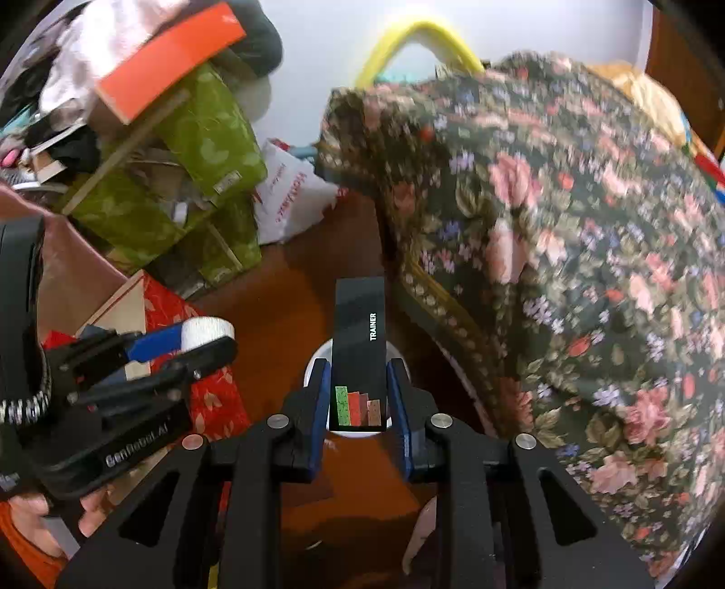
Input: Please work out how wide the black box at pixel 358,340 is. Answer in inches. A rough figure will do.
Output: ~1 in
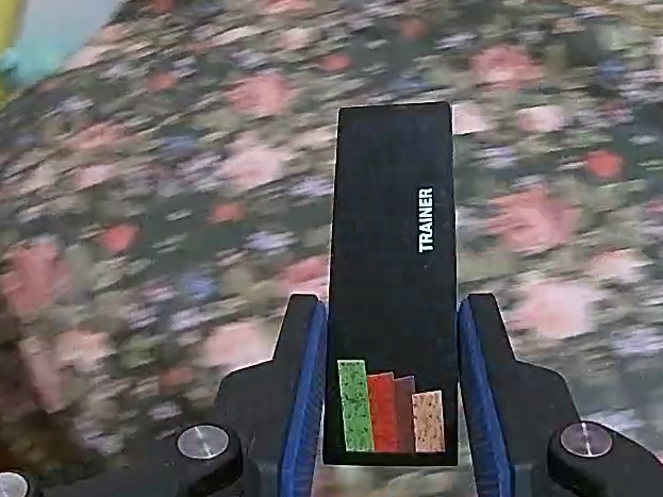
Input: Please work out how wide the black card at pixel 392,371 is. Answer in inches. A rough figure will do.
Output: ~1 in
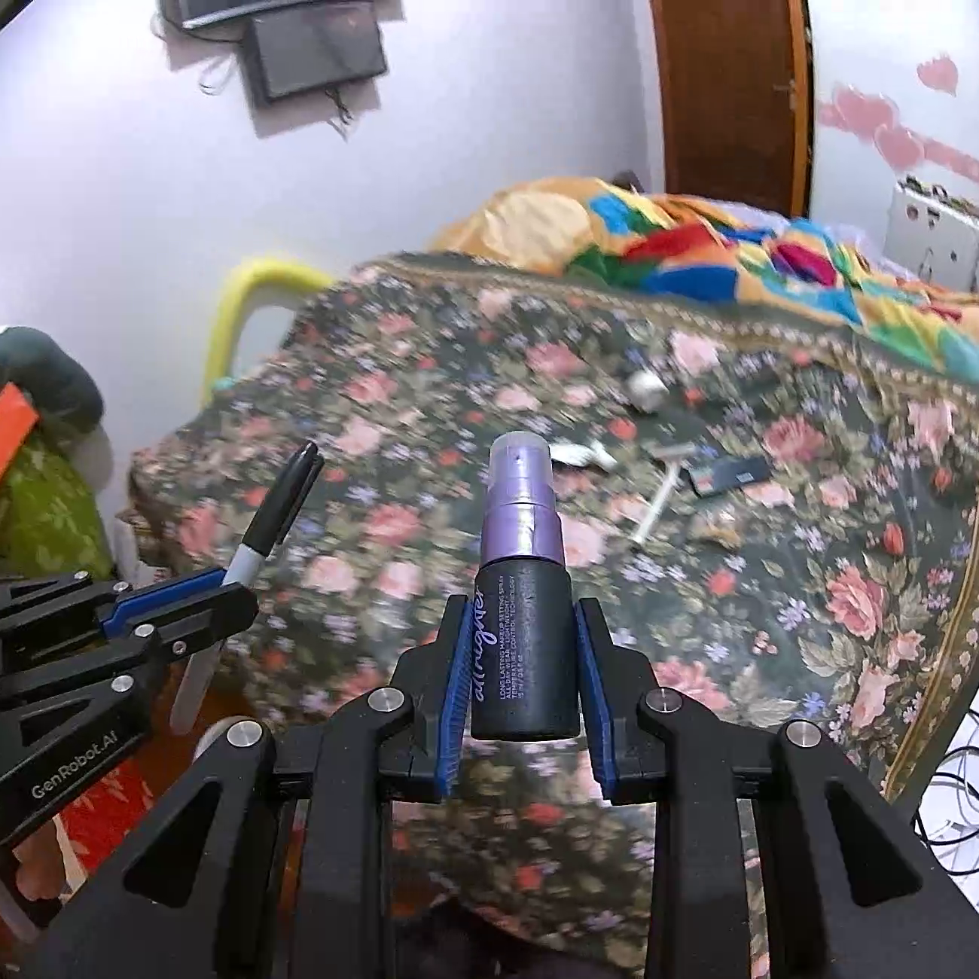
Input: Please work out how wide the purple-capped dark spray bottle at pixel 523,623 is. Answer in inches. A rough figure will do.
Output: ~1 in
